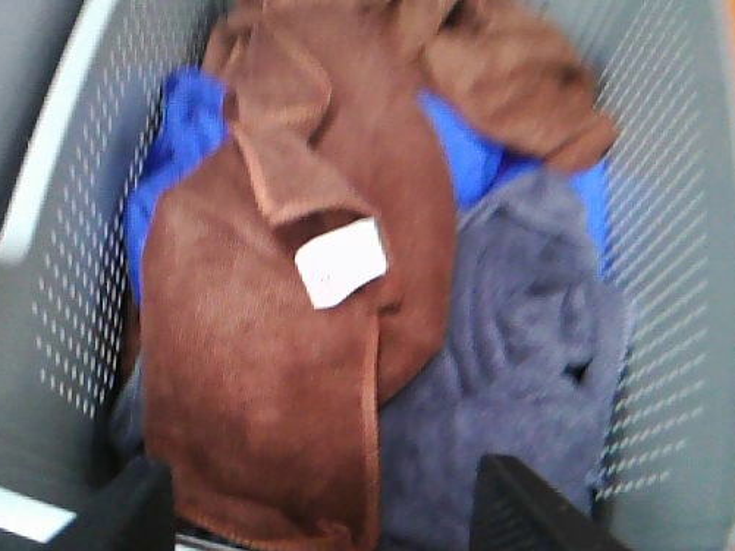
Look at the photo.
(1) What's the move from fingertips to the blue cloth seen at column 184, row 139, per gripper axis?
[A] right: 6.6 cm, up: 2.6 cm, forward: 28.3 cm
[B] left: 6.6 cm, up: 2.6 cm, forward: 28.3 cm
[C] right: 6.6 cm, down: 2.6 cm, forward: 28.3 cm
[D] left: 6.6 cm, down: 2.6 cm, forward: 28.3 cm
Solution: [B] left: 6.6 cm, up: 2.6 cm, forward: 28.3 cm
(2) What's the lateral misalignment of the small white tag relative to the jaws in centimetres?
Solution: Right: 1.1 cm.
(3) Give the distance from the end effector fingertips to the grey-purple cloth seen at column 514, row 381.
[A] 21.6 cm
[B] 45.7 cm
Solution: [A] 21.6 cm
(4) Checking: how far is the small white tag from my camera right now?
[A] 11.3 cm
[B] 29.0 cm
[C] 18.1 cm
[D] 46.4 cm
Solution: [B] 29.0 cm
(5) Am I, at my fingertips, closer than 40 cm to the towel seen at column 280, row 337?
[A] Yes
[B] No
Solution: [A] Yes
